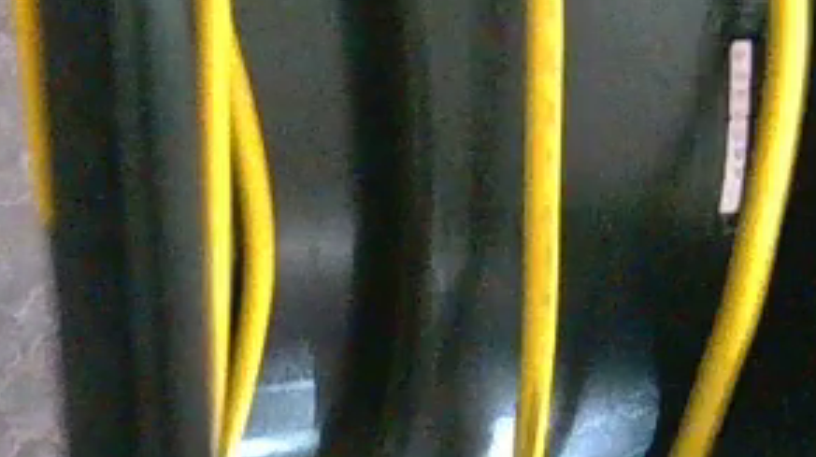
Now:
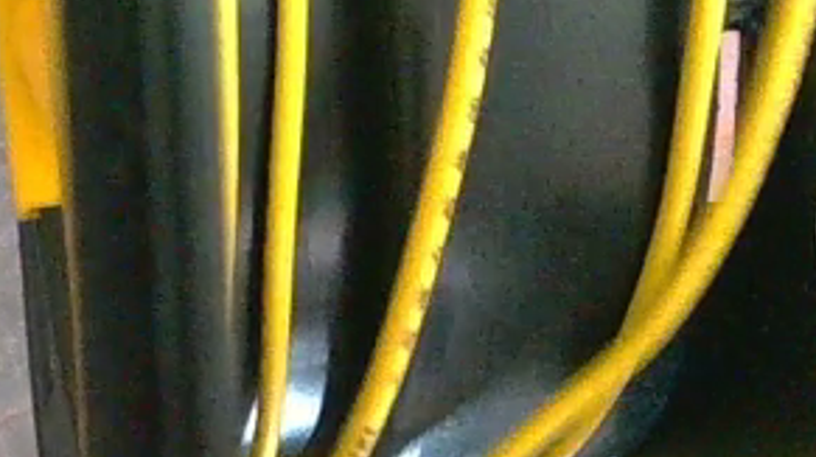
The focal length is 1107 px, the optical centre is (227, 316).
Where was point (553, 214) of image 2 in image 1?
moved
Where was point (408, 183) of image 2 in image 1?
moved
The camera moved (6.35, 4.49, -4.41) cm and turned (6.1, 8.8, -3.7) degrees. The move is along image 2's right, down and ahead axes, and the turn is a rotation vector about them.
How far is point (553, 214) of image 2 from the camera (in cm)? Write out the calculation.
In image 1: it moved, so can't triangulate
Estimated depth ~ 10.2 cm
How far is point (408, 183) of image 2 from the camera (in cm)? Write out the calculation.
In image 1: it moved, so can't triangulate
Estimated depth ~ 9.8 cm
